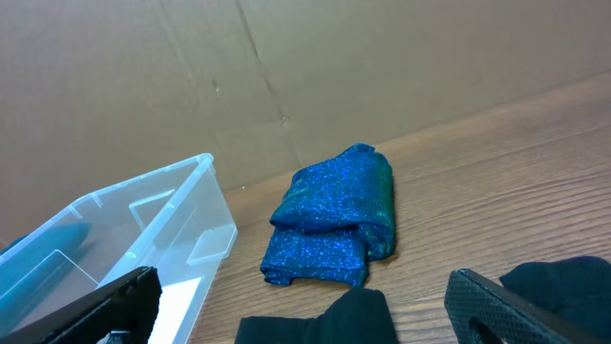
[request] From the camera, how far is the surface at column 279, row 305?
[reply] 34.4 centimeters, roughly.
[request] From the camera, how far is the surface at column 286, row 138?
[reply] 63.1 centimeters, roughly.
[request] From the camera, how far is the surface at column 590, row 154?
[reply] 37.3 centimeters, roughly.
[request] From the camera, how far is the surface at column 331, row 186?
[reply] 40.3 centimeters, roughly.
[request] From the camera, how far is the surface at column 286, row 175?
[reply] 64.8 centimeters, roughly.
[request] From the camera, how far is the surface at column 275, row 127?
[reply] 62.3 centimeters, roughly.
